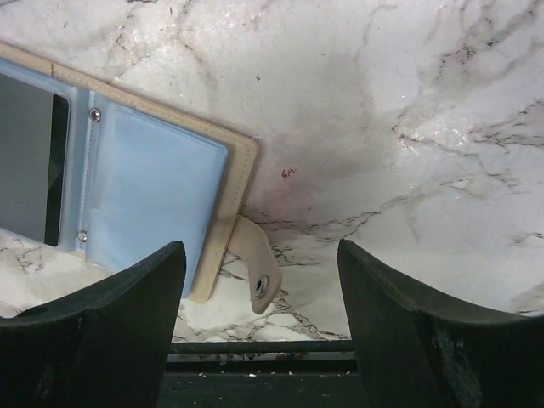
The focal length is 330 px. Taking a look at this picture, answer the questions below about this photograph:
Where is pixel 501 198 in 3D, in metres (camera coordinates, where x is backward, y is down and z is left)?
(-0.149, -0.003, -0.103)

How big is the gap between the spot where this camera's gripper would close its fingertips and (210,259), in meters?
0.049

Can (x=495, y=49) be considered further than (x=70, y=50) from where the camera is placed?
No

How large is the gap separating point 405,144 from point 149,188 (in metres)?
0.120

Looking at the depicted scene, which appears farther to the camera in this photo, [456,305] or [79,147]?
[79,147]

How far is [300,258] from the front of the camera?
178 millimetres

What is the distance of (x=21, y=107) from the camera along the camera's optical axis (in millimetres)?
156

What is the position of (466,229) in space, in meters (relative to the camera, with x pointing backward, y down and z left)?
(-0.157, 0.011, -0.091)

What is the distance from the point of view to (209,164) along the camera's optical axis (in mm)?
154

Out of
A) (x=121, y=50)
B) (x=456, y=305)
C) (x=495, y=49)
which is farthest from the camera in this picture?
(x=121, y=50)

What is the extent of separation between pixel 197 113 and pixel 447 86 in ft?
0.352

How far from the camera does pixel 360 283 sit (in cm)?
11.2

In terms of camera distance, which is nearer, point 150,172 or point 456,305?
point 456,305

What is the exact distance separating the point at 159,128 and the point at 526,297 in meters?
0.199

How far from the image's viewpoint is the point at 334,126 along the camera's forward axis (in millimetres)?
147

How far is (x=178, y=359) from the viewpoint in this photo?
0.761 ft

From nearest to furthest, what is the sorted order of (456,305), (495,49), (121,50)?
1. (456,305)
2. (495,49)
3. (121,50)

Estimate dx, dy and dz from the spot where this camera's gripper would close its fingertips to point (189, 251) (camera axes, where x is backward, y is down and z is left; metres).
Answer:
(-0.027, 0.004, 0.038)

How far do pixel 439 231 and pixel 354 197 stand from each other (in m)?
0.045

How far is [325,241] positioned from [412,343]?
101 mm

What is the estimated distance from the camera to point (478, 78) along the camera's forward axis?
0.131 meters

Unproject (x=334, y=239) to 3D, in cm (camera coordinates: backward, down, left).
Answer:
(-17.0, 1.7, -3.1)

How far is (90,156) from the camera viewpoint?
16.3 cm

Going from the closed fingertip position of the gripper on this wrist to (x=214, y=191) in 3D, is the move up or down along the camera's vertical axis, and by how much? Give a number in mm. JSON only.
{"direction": "up", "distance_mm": 26}

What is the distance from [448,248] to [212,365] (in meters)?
0.171

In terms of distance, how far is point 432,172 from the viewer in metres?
0.149

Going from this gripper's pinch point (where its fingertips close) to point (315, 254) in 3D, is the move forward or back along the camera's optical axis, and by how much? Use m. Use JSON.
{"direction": "forward", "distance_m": 0.026}
